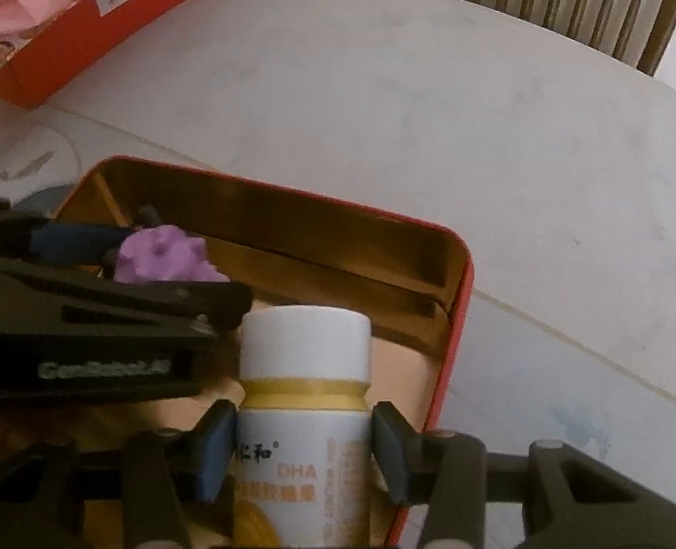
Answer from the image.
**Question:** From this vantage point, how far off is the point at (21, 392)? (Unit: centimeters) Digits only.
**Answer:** 8.3

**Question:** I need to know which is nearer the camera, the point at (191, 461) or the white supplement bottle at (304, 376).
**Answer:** point at (191, 461)

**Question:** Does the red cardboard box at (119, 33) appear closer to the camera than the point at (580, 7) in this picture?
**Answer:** yes

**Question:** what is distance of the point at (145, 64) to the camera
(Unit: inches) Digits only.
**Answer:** 15.0

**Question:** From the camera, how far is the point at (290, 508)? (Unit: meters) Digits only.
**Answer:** 0.114

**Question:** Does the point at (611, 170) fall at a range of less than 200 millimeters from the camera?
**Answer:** no

